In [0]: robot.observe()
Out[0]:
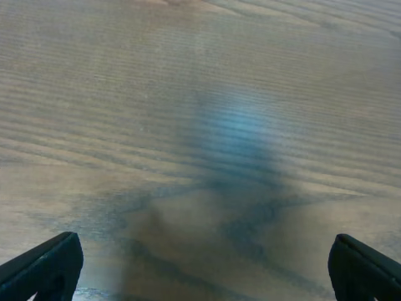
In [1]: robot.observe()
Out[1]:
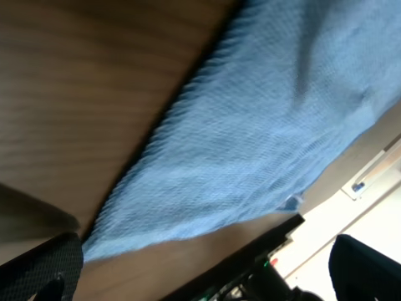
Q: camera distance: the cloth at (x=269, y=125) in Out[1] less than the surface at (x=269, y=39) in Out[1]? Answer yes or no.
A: No.
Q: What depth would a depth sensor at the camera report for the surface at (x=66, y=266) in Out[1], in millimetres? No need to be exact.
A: 87 millimeters.
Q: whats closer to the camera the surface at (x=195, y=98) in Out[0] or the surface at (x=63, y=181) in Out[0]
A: The surface at (x=63, y=181) in Out[0].
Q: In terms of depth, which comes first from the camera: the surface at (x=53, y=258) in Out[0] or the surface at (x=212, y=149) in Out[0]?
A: The surface at (x=53, y=258) in Out[0].
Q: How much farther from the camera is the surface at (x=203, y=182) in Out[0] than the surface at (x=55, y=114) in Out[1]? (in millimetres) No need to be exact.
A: 132 millimeters.
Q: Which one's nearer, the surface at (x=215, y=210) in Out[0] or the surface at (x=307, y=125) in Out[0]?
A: The surface at (x=215, y=210) in Out[0].
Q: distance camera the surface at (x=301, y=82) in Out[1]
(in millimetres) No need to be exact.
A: 125 millimeters.
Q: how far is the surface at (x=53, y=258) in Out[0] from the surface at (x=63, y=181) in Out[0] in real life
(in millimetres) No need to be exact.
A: 116 millimeters.
